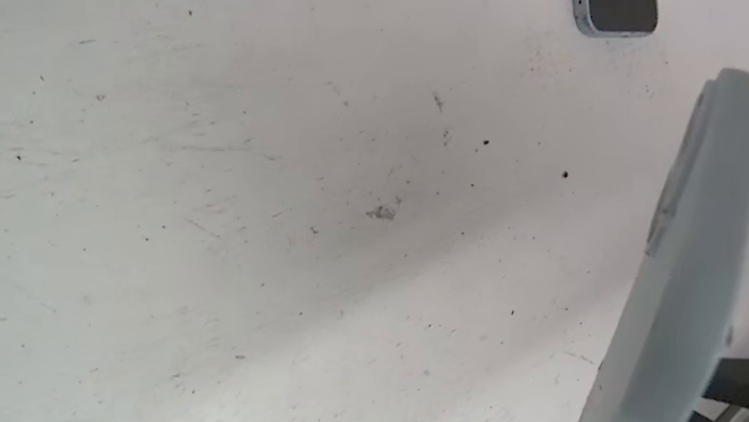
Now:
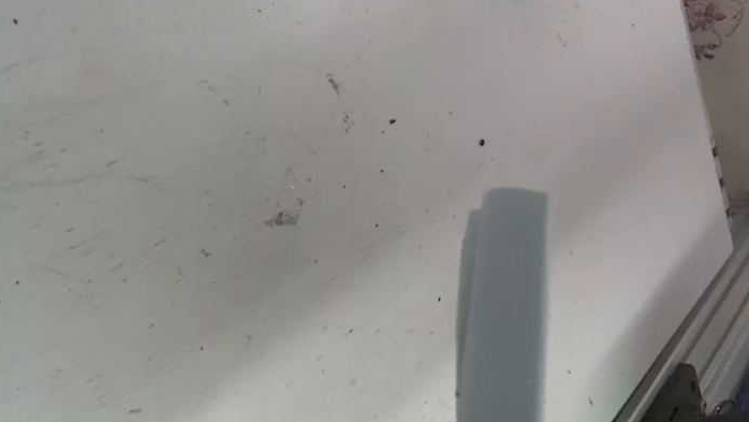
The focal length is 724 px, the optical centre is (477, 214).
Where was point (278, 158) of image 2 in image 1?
[384, 158]
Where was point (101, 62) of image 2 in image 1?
[251, 55]
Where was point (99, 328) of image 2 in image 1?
[221, 278]
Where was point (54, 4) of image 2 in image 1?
[221, 3]
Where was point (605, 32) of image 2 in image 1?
[691, 90]
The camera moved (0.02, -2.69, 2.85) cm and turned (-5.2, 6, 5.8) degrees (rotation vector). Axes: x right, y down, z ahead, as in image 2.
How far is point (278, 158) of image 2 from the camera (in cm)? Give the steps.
In image 1: (384, 158)
Lens distortion: small
With the camera's turn undone = (384, 158) rotated by (5.2, -6, -5.8) degrees = (295, 103)
Shift in y = 103 - 158 = -55 px
Pixels from centre = 103 - 214 = -111 px
Depth = (focal length * move down - pixels from centre * move ahead) / shift = (724 * (-2.69) - (-111) * 2.85) / (-55) = (-1947.56 - (-316.35)) / (-55) = -1631.21 / (-55) = 29.7 cm
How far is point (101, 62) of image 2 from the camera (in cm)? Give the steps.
In image 1: (251, 55)
Lens distortion: small, but non-square pixels can throw off triangulation
Depth by eye ~ 25.4 cm
